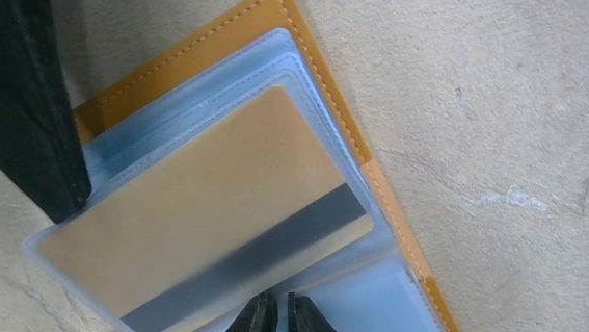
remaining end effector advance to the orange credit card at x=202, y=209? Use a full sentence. The along-axis distance from the fingertips to the orange credit card at x=202, y=209 works out to 1.3 centimeters.
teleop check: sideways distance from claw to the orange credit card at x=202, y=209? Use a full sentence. The side-to-side move that centers the gripper on the orange credit card at x=202, y=209 is 2.2 centimeters left.
